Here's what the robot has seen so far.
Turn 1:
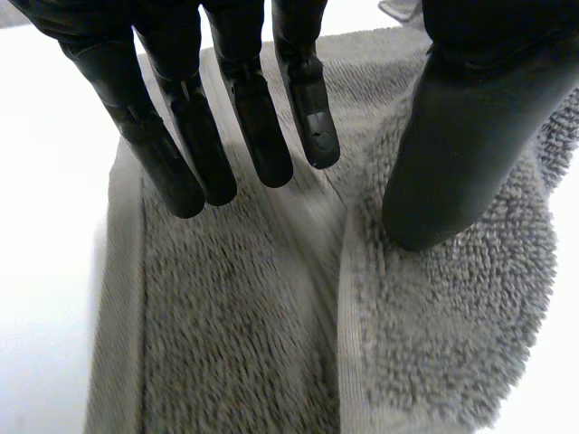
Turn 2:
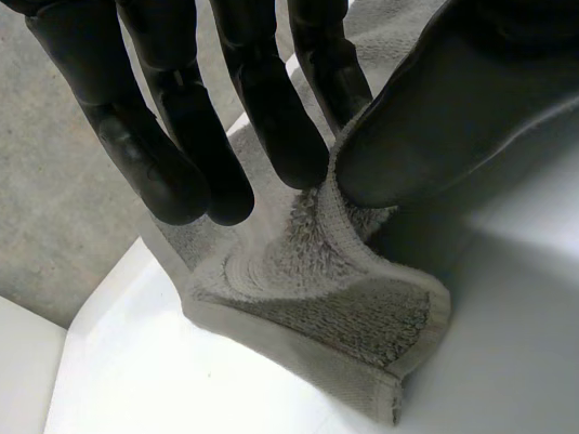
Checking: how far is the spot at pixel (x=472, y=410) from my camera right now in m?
0.127 m
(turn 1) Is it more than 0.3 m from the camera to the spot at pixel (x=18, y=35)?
yep
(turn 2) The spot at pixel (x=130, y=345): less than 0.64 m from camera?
yep
